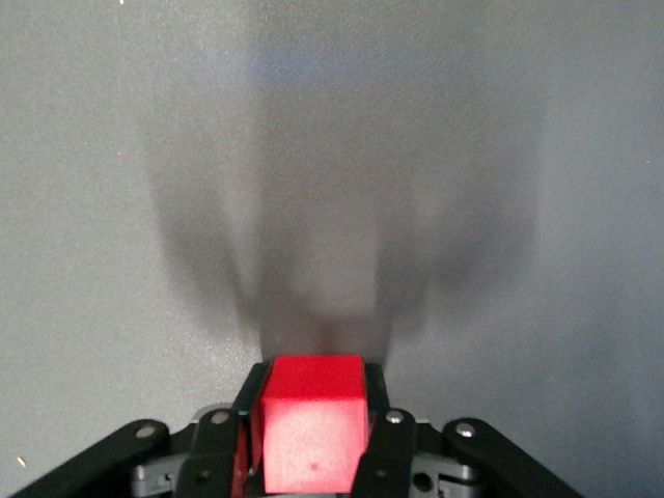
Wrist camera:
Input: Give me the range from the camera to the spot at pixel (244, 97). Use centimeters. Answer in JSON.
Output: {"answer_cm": 13.5}
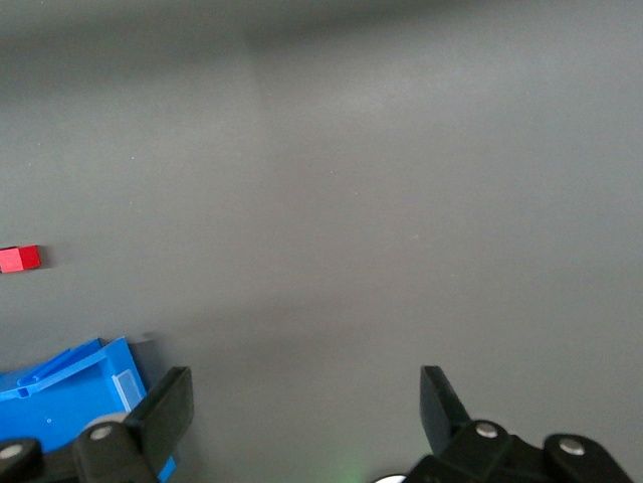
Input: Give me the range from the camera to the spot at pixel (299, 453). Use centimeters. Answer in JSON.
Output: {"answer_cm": 68.5}
